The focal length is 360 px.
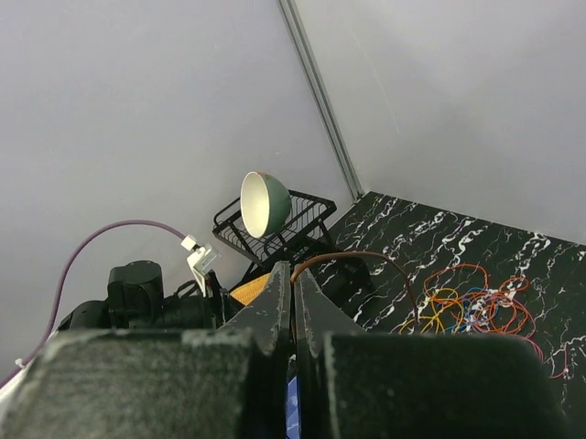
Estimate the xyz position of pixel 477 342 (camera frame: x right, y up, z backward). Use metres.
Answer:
(0.017, -0.011, -0.034)

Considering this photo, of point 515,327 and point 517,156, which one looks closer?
point 515,327

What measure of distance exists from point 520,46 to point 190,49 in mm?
639

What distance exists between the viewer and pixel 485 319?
2.257 feet

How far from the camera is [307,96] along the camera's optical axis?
39.16 inches

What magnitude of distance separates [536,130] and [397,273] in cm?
41.0

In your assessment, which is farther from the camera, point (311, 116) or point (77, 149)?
point (311, 116)

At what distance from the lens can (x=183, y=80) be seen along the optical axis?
2.602 ft

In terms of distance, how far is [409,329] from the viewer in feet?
2.415

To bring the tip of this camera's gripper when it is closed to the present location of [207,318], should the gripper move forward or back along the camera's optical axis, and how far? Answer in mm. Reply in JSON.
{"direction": "forward", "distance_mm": 382}

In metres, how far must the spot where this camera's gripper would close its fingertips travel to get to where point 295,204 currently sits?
0.795

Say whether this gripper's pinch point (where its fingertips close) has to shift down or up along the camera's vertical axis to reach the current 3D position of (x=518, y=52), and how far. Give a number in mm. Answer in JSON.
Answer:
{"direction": "up", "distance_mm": 301}

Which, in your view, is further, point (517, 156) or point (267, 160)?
point (267, 160)

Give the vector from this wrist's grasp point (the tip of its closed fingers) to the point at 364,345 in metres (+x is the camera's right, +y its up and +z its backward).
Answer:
(0.008, 0.008, 0.116)

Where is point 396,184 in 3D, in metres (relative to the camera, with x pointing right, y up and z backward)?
(0.290, 0.114, -1.047)

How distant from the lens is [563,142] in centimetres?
62.5

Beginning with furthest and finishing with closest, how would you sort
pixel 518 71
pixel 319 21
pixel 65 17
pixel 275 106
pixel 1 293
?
pixel 275 106 → pixel 319 21 → pixel 1 293 → pixel 65 17 → pixel 518 71

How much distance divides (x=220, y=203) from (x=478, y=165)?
24.44 inches

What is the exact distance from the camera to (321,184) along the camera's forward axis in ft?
3.659

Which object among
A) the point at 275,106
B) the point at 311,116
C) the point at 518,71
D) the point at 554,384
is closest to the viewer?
the point at 554,384

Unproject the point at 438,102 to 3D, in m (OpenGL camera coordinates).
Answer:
(0.301, 0.257, -0.758)

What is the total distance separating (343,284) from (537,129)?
1.590 feet

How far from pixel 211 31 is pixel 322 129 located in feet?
1.322

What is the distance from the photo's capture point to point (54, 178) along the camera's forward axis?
702mm

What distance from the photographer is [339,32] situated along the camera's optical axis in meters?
0.824

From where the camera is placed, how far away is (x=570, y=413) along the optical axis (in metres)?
0.529

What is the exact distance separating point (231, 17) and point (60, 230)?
0.597 metres
